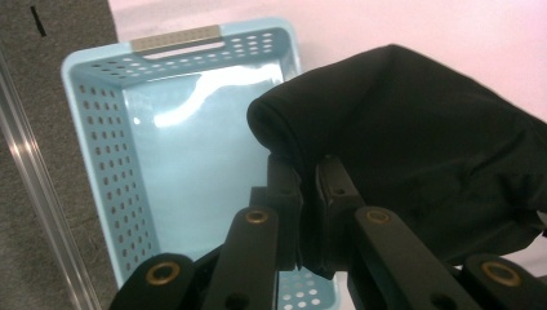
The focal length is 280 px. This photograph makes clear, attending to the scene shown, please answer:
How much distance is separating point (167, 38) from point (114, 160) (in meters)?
0.14

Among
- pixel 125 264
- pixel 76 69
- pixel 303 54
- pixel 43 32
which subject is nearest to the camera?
pixel 76 69

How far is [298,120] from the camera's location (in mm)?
103

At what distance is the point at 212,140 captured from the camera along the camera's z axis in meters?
0.34

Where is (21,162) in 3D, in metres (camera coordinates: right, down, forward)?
(-0.896, 0.027, 0.988)

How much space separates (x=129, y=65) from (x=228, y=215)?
20.1 centimetres

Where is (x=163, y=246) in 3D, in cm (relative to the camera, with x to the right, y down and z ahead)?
(-13.8, 11.6, 35.2)

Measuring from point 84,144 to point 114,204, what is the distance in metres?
0.07

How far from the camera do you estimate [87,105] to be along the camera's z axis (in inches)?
10.18

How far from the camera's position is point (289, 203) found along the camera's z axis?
8.0cm

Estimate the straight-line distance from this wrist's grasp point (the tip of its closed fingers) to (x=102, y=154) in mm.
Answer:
237

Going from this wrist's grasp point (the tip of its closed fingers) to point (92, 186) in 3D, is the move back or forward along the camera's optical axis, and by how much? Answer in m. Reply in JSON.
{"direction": "forward", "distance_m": 0.139}

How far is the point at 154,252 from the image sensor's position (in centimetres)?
33.9

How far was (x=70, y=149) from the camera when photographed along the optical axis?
3.270ft

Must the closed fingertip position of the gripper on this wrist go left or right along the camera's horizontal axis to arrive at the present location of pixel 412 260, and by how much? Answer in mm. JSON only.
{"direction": "right", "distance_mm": 18}

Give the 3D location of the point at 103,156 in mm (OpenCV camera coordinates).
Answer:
(-166, 2, 273)

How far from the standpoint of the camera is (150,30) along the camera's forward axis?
0.32 metres

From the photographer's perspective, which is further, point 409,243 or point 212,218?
point 212,218

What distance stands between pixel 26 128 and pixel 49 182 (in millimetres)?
205

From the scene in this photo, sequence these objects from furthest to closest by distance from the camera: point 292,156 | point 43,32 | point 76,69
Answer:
1. point 43,32
2. point 76,69
3. point 292,156

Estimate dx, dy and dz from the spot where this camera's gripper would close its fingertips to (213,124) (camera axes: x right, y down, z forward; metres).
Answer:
(-0.081, -0.042, 0.223)

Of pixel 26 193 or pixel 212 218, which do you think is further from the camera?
pixel 26 193

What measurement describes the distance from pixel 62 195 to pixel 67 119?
28.1 cm

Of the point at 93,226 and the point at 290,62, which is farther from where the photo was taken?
the point at 93,226

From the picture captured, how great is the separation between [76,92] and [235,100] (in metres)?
0.16

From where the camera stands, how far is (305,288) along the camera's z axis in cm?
29.4

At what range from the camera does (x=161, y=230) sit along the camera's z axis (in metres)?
0.35
